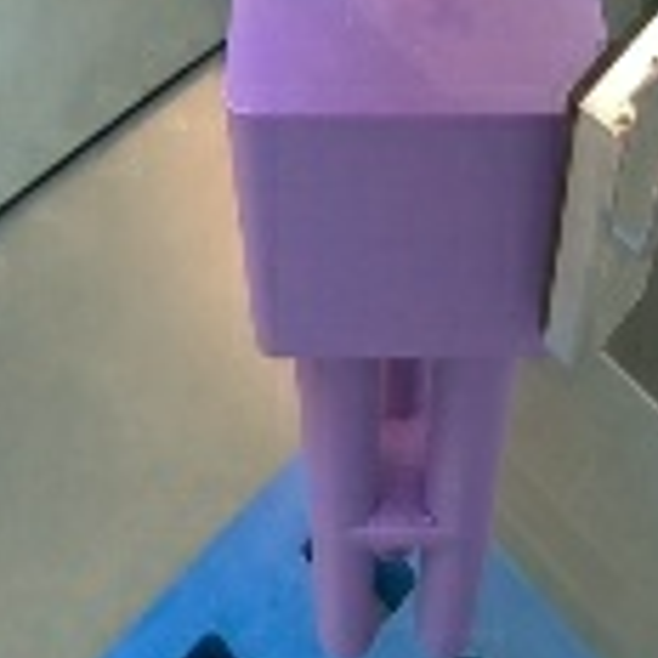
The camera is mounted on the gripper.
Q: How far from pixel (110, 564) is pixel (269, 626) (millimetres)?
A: approximately 105 millimetres
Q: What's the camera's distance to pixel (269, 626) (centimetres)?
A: approximately 34.7 centimetres
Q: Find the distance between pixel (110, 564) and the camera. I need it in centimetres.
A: approximately 41.8 centimetres
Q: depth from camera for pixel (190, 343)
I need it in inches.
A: approximately 18.7 inches
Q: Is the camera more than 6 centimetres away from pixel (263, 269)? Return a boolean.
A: true
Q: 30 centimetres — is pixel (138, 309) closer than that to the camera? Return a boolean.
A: false
